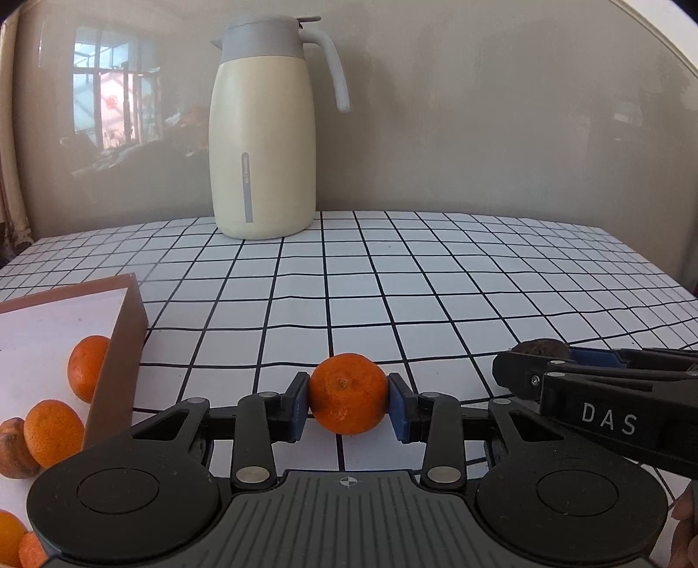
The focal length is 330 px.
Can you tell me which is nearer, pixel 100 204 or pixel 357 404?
pixel 357 404

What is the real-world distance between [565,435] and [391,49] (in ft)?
1.657

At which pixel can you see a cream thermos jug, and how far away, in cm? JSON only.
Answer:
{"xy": [261, 144], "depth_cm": 31.1}

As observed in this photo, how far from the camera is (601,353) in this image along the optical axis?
0.462 ft

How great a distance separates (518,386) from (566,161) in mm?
542

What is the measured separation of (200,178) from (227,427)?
1.531ft

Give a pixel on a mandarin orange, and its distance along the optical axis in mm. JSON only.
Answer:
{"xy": [348, 393], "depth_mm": 132}

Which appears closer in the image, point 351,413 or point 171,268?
point 351,413

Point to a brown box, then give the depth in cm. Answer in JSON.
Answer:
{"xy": [126, 323], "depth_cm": 17.2}

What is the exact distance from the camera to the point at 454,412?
0.289 feet

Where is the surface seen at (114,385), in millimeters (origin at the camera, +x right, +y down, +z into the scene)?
(-123, 43, 136)

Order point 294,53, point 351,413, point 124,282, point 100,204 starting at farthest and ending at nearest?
point 100,204, point 294,53, point 124,282, point 351,413

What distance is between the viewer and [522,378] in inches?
5.82

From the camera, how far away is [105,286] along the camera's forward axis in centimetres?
19.5

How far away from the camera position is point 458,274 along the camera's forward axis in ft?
1.029

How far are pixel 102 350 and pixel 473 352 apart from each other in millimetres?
238

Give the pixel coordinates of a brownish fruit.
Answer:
[13,448]

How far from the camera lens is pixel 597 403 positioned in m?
0.073

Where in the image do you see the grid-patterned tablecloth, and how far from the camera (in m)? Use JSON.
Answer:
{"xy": [392, 297], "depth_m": 0.275}

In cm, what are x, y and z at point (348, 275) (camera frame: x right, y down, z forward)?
(0.0, -2.6, 30.5)

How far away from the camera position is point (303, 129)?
0.333 metres

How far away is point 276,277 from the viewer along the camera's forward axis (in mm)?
297
